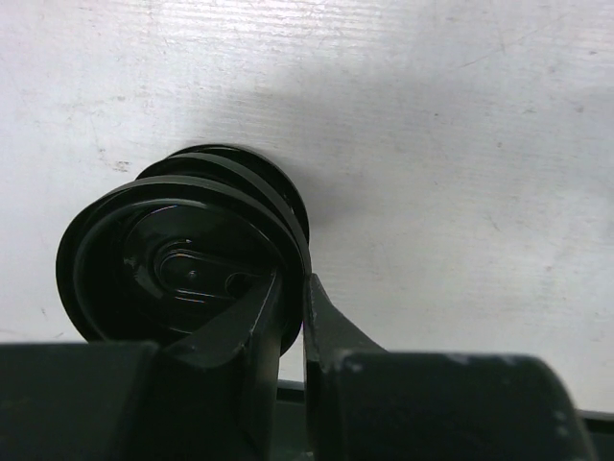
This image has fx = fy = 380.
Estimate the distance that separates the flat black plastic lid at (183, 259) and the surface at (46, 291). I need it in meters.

I'd say 0.142 meters.

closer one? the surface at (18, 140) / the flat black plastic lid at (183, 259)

The flat black plastic lid at (183, 259) is closer.

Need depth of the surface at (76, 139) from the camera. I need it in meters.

It's roughly 0.194 meters from the lens.

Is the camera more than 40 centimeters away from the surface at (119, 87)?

No.

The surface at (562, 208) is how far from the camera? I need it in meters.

Around 0.204 meters.

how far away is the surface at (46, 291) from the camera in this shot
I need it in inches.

It's 9.2 inches away.

